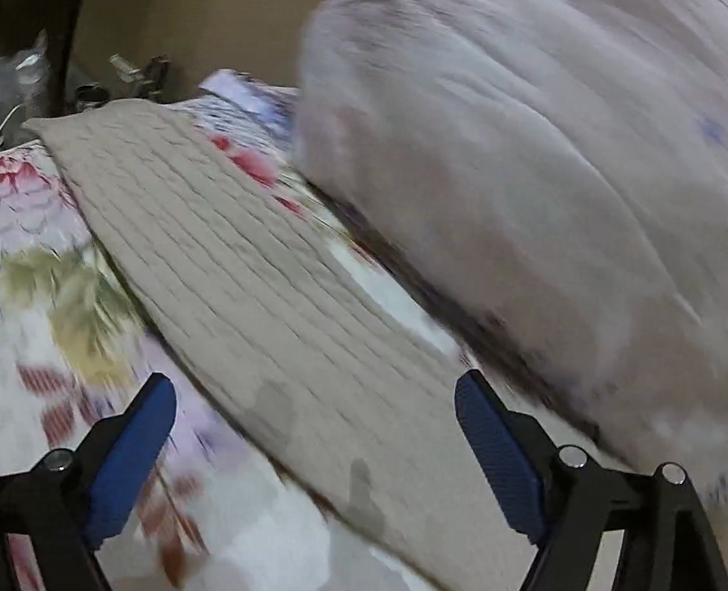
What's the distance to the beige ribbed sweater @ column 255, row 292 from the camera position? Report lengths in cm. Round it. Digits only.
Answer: 18
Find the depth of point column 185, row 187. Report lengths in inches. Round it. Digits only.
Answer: 7
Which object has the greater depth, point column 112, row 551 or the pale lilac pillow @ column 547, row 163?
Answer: pale lilac pillow @ column 547, row 163
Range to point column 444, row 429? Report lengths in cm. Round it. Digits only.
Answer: 20
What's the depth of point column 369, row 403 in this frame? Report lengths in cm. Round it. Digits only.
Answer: 19
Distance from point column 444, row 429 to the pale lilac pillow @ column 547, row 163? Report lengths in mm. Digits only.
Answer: 148
